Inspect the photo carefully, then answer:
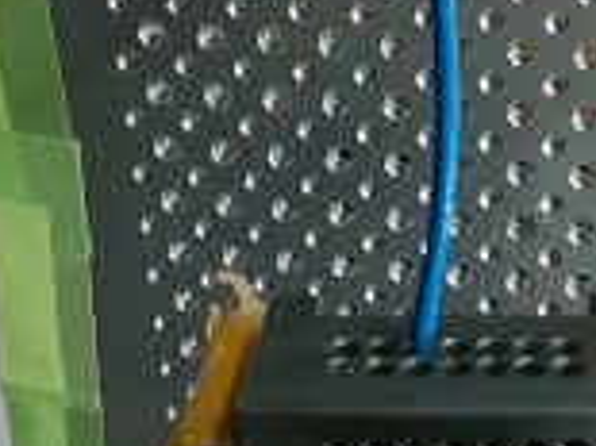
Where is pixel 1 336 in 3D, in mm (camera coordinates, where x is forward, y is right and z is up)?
(456, -111, -43)

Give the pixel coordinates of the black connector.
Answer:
(455,428)

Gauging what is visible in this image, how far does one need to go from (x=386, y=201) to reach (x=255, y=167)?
0.045 meters

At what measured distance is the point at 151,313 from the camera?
43.0 cm

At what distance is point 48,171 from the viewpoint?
41.5 cm

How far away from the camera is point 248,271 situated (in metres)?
0.410

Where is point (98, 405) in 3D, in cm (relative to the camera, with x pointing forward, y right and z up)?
(45.9, -7.6, -7.0)

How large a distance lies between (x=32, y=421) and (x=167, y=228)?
113mm

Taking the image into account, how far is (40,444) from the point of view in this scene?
47.7 centimetres

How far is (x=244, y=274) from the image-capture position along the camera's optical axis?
411 millimetres

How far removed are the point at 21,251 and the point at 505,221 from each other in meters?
0.178

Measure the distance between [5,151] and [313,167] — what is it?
111mm

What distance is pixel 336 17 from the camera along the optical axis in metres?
0.356

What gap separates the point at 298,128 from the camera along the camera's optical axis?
37.8cm

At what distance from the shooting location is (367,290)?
1.310ft
